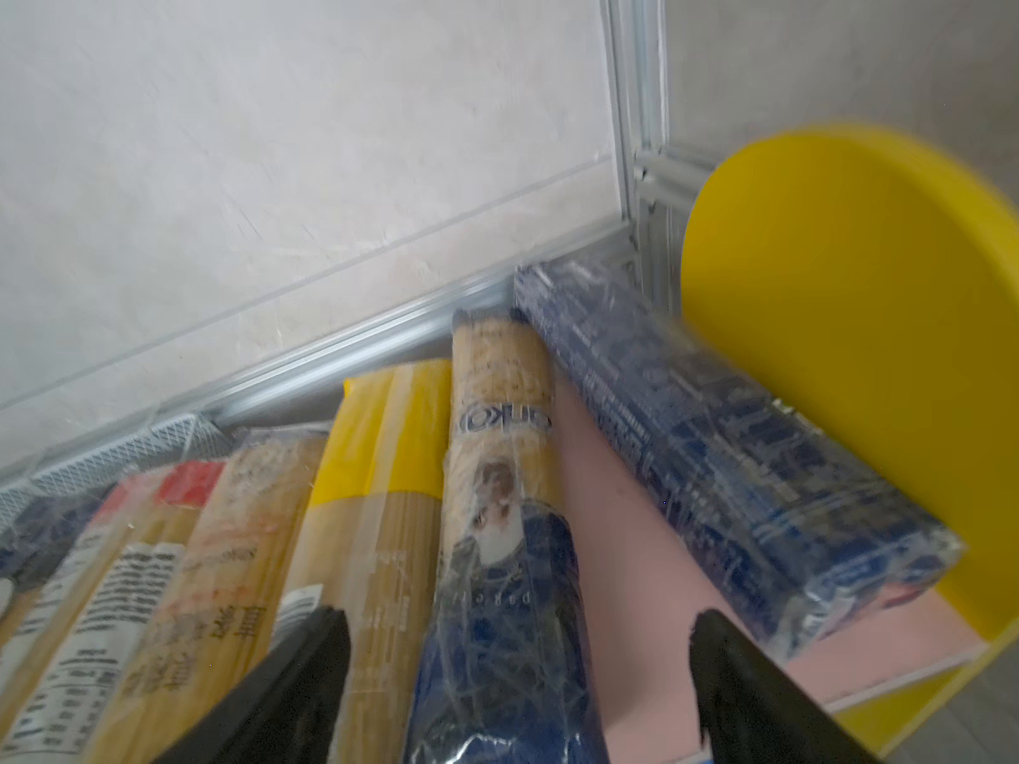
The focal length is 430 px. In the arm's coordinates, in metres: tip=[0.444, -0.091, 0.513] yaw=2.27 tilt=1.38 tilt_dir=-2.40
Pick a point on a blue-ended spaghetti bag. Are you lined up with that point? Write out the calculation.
Blue-ended spaghetti bag: at (504, 704)
Going straight down, the gripper lands at: (560, 719)
Error right in the image ≈ -0.017 m
Error up in the image ≈ 0.004 m
Image right, in the arm's axes = (cos(yaw), sin(yaw)) = (cos(2.27), sin(2.27)) = (-0.644, 0.765)
Image up, in the arm's axes = (-sin(yaw), cos(yaw)) = (-0.765, -0.644)
Move = error right × image right + error up × image up = -0.017 × (-0.644, 0.765) + 0.004 × (-0.765, -0.644) = (0.008, -0.016) m
New position = tip + move = (0.444, -0.091) + (0.008, -0.016) = (0.452, -0.107) m
Distance to move = √(0.008² + (-0.016)²) = 0.018 m
Lined up (within 0.02 m)? 0.018 < 0.02, so yes
